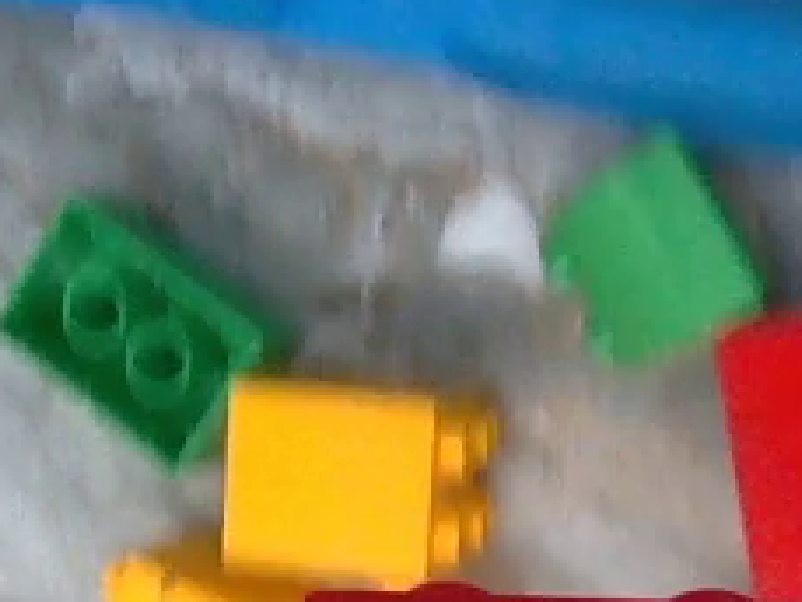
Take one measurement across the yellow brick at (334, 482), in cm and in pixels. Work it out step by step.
Real size ≈ 4.6 cm
Endpoints: (230, 471), (484, 499)
Size in the image = √((484 - 230)² + (499 - 471)²) = 256 px
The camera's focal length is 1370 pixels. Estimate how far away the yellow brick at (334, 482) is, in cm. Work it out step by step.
Depth = focal length × real size / size in the image = 1370 × 4.6 / 256 = 24.6 cm
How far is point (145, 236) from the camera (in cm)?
25.8
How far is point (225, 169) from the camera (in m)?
0.272
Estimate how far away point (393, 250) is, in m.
0.266
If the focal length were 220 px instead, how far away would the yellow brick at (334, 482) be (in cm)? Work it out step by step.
Depth = focal length × real size / size in the image = 220 × 4.6 / 256 = 4.0 cm
